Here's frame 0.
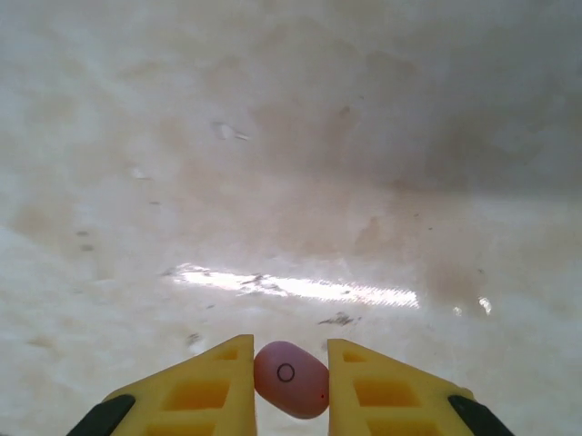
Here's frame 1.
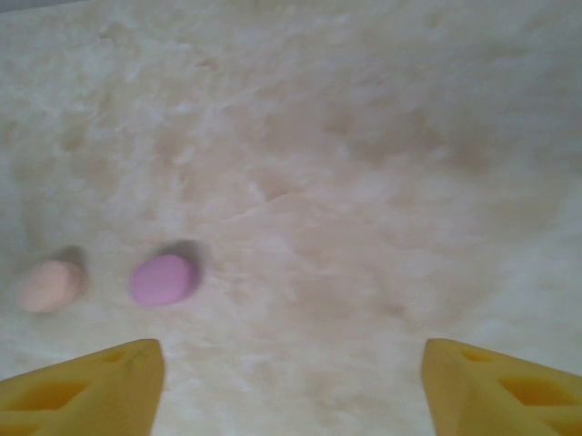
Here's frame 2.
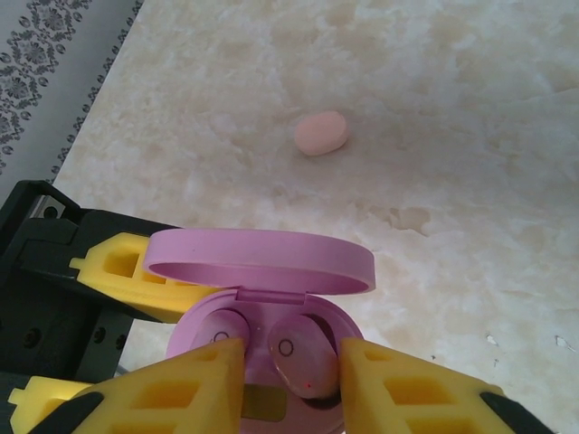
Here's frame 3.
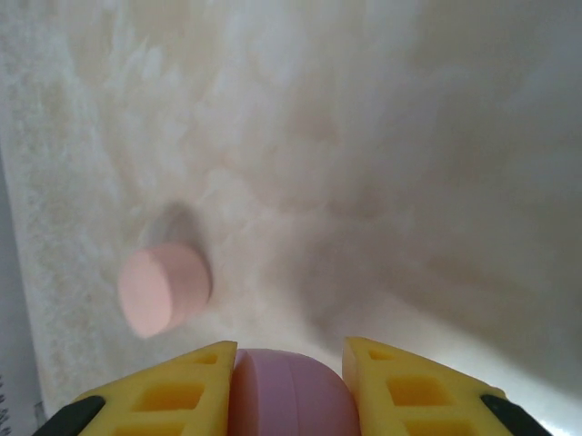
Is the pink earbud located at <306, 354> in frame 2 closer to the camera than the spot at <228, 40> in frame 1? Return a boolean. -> True
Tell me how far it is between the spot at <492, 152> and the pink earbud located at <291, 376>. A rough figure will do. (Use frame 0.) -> 11 centimetres
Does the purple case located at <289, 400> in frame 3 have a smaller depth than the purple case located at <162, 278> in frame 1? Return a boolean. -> True
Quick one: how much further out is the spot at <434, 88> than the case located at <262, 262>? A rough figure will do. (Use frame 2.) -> 29 centimetres
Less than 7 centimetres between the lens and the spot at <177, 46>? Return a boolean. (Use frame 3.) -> False
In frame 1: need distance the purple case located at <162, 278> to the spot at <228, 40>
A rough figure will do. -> 26 centimetres
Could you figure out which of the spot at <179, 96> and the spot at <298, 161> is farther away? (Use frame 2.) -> The spot at <179, 96>
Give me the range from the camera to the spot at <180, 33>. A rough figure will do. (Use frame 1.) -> 41 centimetres
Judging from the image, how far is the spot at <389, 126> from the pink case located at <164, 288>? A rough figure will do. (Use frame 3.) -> 11 centimetres
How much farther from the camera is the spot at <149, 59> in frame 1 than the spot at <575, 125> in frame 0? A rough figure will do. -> 28 centimetres
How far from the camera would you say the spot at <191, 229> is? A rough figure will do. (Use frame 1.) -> 34 centimetres
